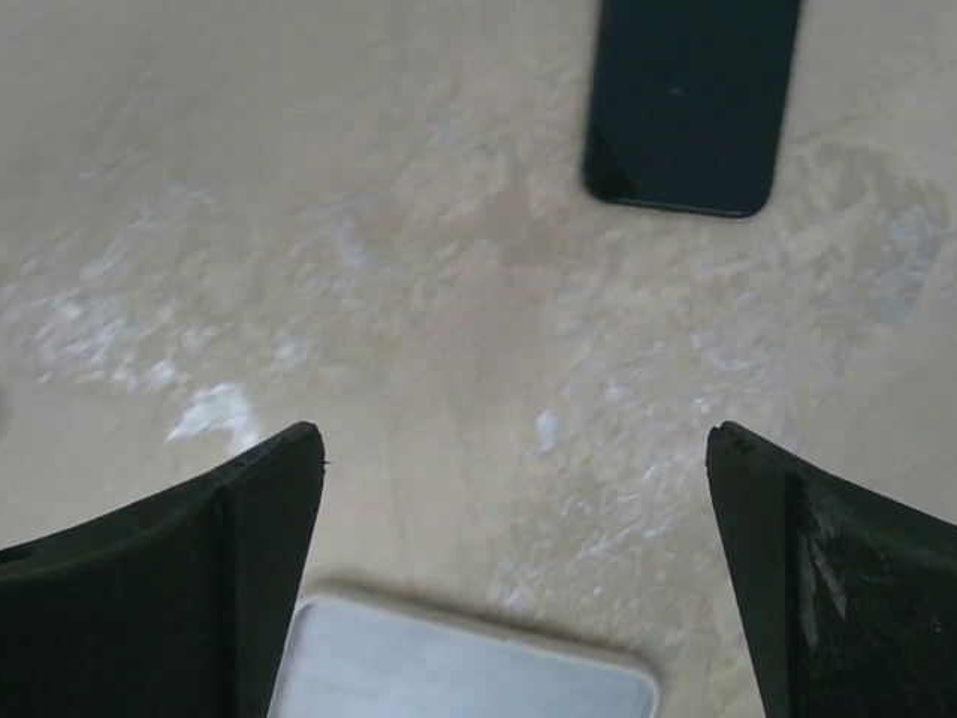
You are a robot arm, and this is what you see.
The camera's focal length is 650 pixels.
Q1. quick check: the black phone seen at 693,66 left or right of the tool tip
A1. right

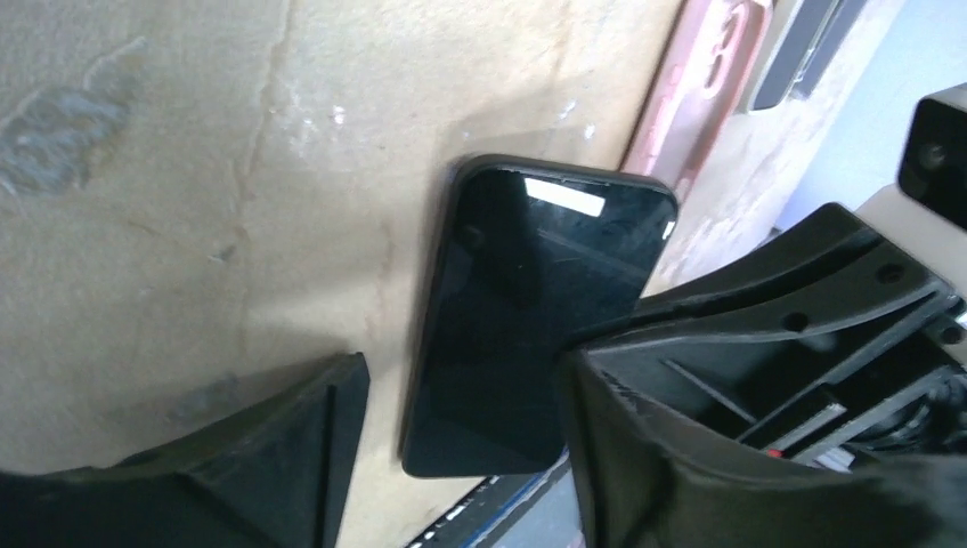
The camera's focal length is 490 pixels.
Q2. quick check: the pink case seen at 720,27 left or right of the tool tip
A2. right

